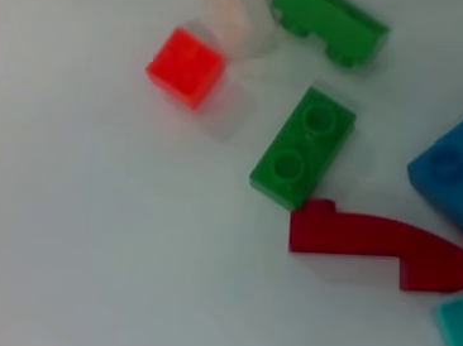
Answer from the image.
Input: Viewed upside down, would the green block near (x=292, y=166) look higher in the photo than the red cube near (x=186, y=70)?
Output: yes
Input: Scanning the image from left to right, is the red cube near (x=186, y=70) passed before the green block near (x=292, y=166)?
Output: yes
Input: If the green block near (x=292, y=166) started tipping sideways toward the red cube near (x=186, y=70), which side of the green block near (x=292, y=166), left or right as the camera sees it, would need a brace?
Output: left
